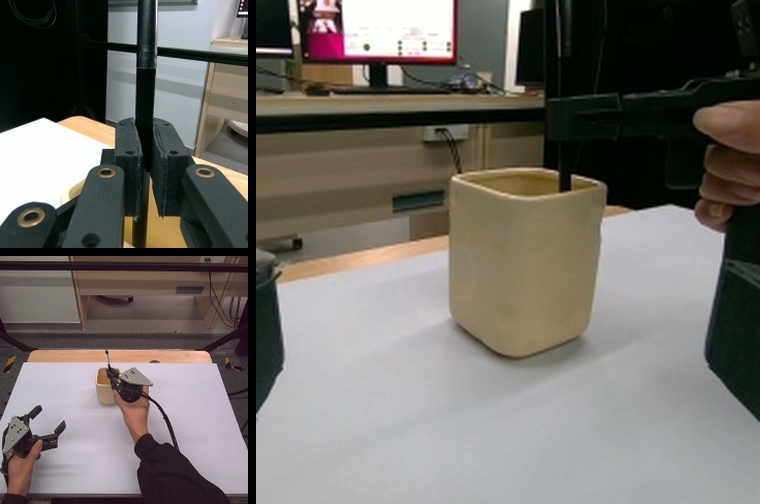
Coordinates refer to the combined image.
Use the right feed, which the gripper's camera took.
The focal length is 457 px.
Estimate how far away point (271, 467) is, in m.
0.213
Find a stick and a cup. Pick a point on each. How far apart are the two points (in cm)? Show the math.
Stick: at (564, 179), depth ≈ 29.0 cm
Cup: at (529, 261), depth ≈ 26.7 cm
Offset across the image ≈ 5.8 cm
Depth offset = 29.0 - 26.7 = 2.3 cm
Distance = sqrt(offset across the image^2 + depth offset^2) = sqrt(5.8^2 + 2.3^2) = 6.2 cm
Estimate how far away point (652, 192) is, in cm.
108.8
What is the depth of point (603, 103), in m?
0.250
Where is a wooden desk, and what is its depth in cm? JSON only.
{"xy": [313, 158], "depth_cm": 140.7}
